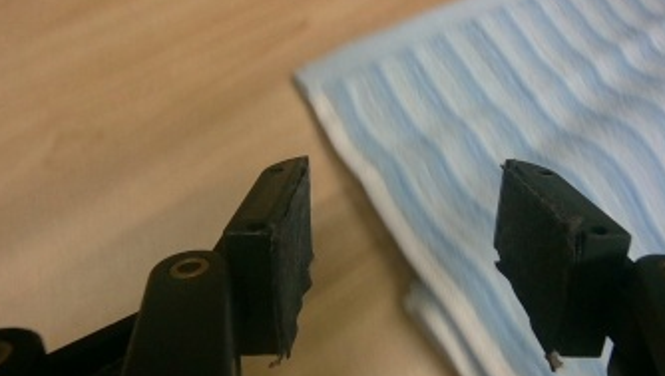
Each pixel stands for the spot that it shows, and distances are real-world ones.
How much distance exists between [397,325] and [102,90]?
0.140m

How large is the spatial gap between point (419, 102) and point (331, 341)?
101mm

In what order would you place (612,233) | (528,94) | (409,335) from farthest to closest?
(528,94) → (409,335) → (612,233)

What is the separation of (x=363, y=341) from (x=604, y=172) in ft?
0.411

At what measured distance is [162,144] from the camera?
164mm

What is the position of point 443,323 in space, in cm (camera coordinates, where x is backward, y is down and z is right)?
(-15.4, 4.9, 4.0)

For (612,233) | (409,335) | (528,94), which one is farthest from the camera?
(528,94)

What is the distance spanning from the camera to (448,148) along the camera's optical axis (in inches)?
6.87

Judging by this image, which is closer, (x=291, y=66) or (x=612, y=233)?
(x=612, y=233)

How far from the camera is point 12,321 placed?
5.66 inches

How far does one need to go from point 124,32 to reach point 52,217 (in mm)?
77

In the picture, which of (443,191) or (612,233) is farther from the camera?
(443,191)

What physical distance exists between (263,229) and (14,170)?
126 millimetres

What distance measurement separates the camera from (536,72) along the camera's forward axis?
19.0 cm

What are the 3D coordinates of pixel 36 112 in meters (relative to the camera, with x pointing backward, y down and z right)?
(-0.163, -0.028, -0.107)

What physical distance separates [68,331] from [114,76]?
92 millimetres

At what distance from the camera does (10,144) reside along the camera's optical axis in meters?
0.159

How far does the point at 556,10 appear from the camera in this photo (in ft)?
0.666

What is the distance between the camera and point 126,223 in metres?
0.155

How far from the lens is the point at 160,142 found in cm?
16.4

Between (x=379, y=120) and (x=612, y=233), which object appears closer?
(x=612, y=233)

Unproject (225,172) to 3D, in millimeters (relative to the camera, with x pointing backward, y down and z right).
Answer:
(-164, -6, -39)

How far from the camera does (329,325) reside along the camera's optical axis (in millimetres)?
151
